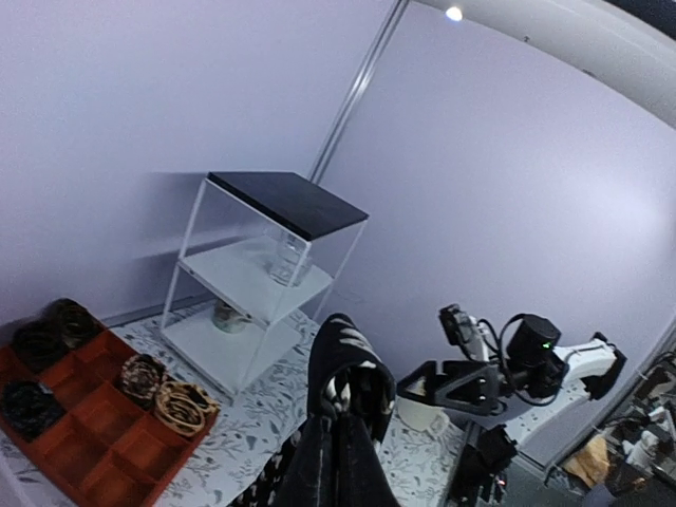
nearer item, the spot at pixel 89,212 vs the spot at pixel 475,236: The spot at pixel 89,212.
which farther the spot at pixel 67,106 or the spot at pixel 608,134: The spot at pixel 608,134.
the spot at pixel 308,235 depth estimate: 486 mm.
estimated 3D distance, the spot at pixel 89,212 to the spot at pixel 225,77: 338 mm.
the spot at pixel 225,77 depth from viewpoint: 588 mm.
the spot at pixel 74,182 camera range: 450 mm.
